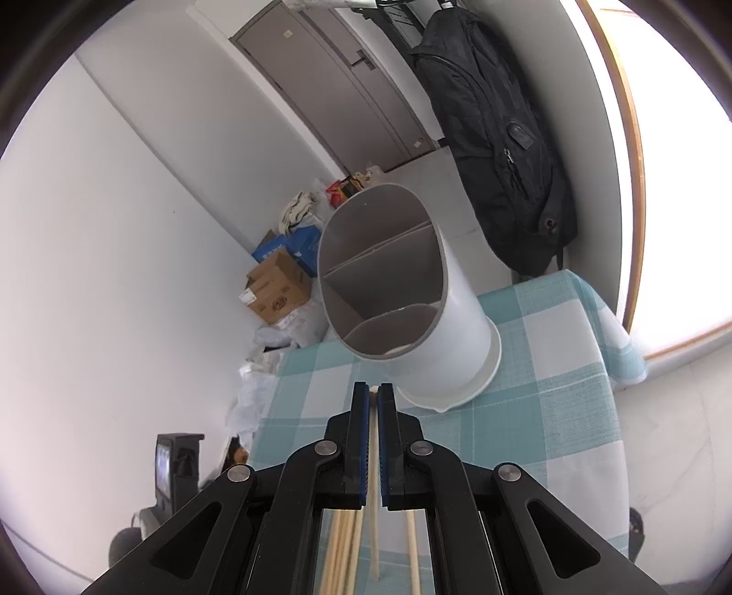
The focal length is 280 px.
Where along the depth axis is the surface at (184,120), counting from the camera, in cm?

104.1 cm

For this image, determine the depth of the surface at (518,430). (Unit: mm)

190 mm

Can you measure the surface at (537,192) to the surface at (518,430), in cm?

31.0 cm

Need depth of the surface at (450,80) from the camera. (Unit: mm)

235 mm

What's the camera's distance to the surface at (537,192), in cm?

31.6 cm

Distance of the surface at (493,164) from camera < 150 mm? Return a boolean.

false

